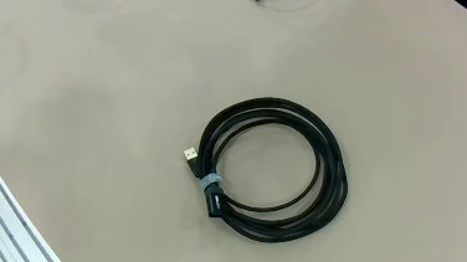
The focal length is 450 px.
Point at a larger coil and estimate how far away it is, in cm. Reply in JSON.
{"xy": [271, 169], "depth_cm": 47.5}
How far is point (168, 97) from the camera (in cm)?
50.7
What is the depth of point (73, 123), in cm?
49.7
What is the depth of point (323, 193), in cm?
45.6
